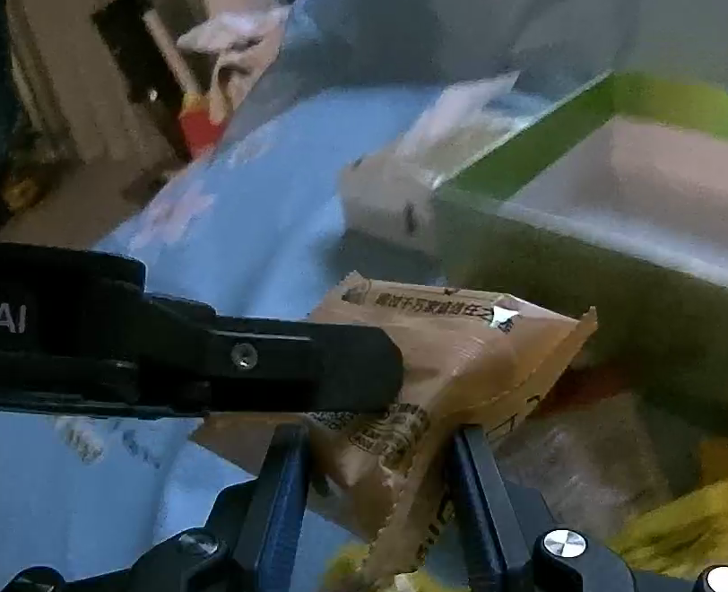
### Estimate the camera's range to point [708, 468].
16.3 cm.

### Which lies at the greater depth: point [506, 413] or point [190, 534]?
Point [506, 413].

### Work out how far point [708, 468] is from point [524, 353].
10.8 cm.

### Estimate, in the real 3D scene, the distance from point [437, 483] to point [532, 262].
12.9 cm.

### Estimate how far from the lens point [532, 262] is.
21.8 cm.

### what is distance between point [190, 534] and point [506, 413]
7.5 cm.

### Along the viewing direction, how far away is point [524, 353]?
12.0 cm.

